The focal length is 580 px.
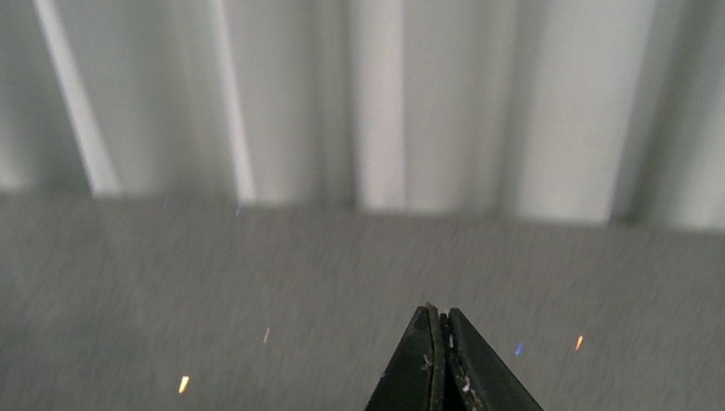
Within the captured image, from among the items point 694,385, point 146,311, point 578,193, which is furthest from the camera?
point 578,193

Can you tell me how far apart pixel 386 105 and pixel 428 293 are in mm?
174

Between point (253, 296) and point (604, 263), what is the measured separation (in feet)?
1.03

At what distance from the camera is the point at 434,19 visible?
1.596ft

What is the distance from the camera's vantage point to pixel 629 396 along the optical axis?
0.39 meters

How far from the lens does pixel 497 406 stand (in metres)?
0.07

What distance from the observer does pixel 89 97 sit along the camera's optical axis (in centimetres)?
56.4

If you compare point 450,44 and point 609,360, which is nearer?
point 609,360

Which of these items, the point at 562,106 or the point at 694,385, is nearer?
the point at 694,385

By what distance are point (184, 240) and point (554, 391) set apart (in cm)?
36.3

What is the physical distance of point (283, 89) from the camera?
1.816ft

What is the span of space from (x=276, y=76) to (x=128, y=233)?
0.705ft

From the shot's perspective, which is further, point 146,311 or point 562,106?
point 562,106

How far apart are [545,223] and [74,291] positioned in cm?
44.4

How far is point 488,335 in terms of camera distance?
1.454 ft

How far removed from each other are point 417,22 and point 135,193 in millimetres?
362

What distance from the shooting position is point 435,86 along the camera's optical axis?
0.52 metres

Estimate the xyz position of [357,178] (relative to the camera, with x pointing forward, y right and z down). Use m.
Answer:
(0.602, -0.005, -0.028)

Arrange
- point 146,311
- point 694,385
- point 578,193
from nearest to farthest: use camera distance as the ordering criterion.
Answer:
point 694,385
point 146,311
point 578,193

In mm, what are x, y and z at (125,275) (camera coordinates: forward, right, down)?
(523, -211, 62)

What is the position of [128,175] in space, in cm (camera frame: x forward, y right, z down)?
(62.3, -24.9, -3.2)

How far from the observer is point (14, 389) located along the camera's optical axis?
413mm

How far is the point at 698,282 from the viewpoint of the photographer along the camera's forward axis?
490 mm
